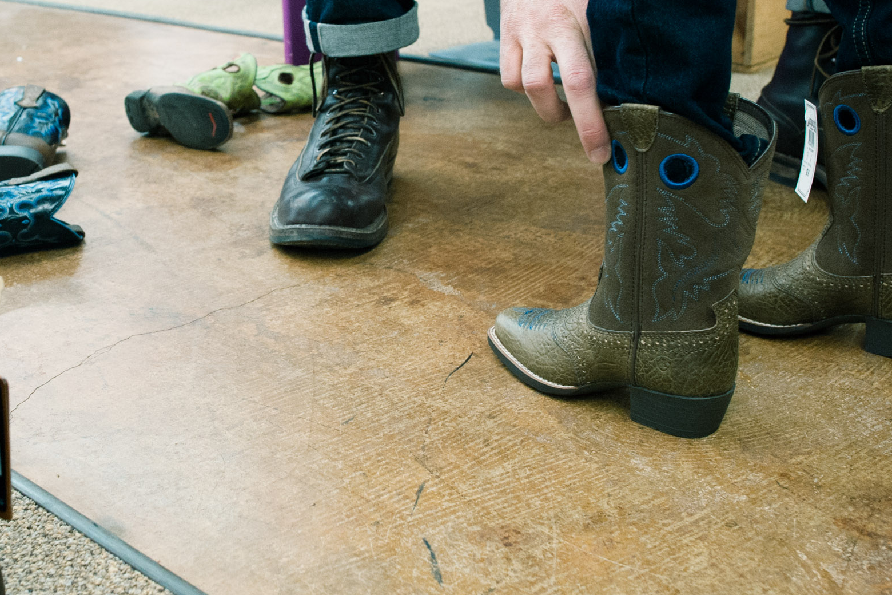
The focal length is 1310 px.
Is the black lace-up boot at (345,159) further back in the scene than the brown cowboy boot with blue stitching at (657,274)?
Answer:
Yep
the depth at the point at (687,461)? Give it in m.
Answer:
0.865 meters
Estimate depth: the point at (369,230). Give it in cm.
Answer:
121.8 centimeters
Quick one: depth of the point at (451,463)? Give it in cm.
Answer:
86.9 centimeters
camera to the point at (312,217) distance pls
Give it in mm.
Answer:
1198 millimeters
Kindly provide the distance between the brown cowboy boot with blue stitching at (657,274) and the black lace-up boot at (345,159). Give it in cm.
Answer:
44.1 centimeters
